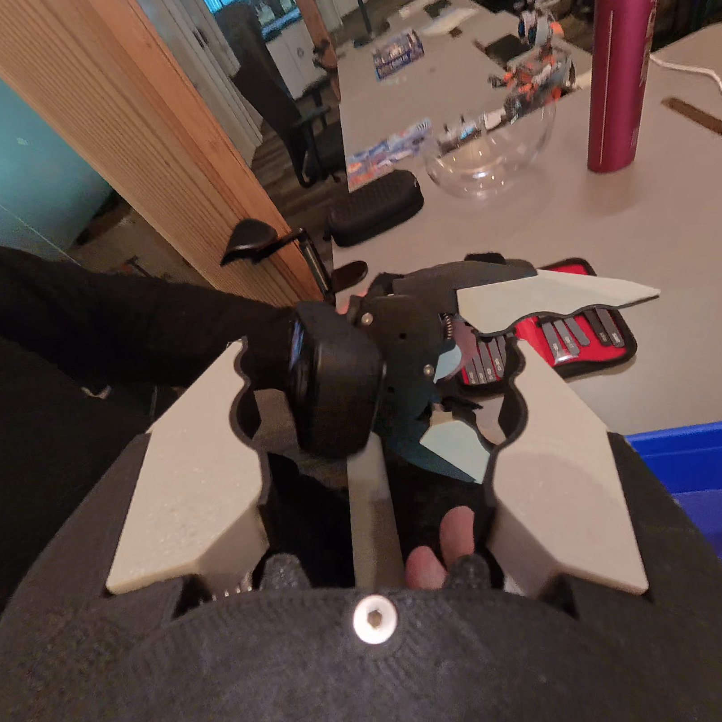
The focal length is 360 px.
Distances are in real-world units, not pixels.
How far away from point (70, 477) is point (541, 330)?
45.5 centimetres

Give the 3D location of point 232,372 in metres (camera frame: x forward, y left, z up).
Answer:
(0.108, 0.037, -0.003)

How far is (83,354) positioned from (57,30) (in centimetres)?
46.6

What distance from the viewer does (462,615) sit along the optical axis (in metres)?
0.048

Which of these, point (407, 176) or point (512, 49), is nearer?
point (407, 176)

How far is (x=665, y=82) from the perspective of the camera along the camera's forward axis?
1.887ft

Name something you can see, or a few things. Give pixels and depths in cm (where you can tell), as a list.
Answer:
- red tool kit [574,335]: 38.7 cm
- black zipped case [373,214]: 66.0 cm
- long pale desk [648,237]: 42.4 cm
- wood-panelled wall [103,93]: 56.3 cm
- tall magenta bottle [620,69]: 42.2 cm
- empty clear bowl [490,158]

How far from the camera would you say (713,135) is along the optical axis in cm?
47.0

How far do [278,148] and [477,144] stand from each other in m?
4.865

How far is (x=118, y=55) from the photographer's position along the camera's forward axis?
21.13 inches

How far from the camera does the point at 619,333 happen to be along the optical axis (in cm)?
36.4

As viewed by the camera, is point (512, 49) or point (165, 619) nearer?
point (165, 619)

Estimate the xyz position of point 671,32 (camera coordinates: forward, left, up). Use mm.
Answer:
(2303, -2032, 2137)

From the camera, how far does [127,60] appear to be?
1.787 feet

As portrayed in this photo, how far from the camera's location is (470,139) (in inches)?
23.80

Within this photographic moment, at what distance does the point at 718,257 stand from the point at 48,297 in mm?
665

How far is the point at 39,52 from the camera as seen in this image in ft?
1.727

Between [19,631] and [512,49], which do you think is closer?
[19,631]
